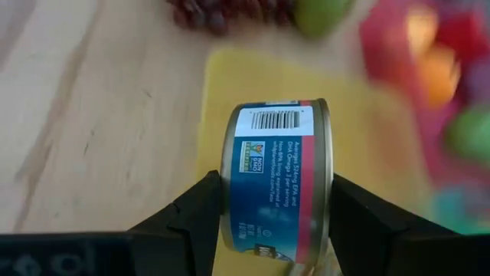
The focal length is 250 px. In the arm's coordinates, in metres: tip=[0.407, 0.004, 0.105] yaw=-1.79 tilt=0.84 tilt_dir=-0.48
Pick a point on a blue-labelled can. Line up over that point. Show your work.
Blue-labelled can: pixel (279, 180)
Going straight down, the gripper lands at: (270, 180)
Error right in the image ≈ -0.003 m
Error up in the image ≈ -0.005 m
Image right, in the arm's axes = (cos(yaw), sin(yaw)) = (cos(-1.79), sin(-1.79)) = (-0.217, -0.976)
Image up, in the arm's axes = (-sin(yaw), cos(yaw)) = (0.976, -0.217)
Move = error right × image right + error up × image up = -0.003 × (-0.217, -0.976) + (-0.005) × (0.976, -0.217) = (-0.004, 0.004) m
New position = tip + move = (0.407, 0.004) + (-0.004, 0.004) = (0.403, 0.008) m
Distance to move = √((-0.004)² + 0.004²) = 0.006 m
Lined up before moving (within 0.02 m)? 0.006 < 0.02, so yes
